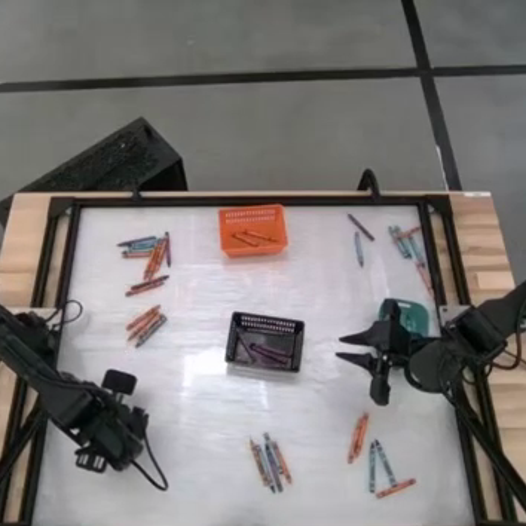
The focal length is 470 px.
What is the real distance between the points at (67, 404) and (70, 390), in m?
0.022
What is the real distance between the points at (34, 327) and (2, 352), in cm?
24.1
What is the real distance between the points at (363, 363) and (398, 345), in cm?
7.6
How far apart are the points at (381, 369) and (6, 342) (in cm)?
58.0
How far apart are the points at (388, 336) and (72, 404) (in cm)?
49.6
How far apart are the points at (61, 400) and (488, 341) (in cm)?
64.4
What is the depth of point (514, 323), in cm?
70.6
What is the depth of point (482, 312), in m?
0.720
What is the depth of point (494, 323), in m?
0.712
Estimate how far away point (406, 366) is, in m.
0.779
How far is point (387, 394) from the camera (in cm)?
77.5
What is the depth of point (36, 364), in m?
0.686
